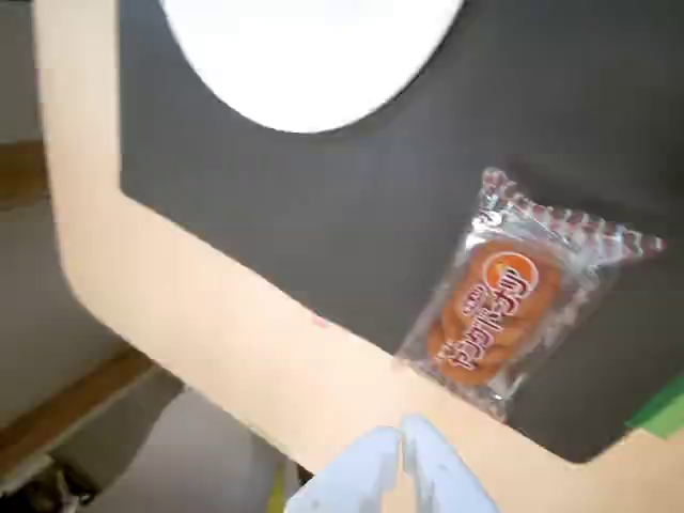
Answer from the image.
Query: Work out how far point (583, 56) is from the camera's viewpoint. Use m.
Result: That's 0.163 meters.
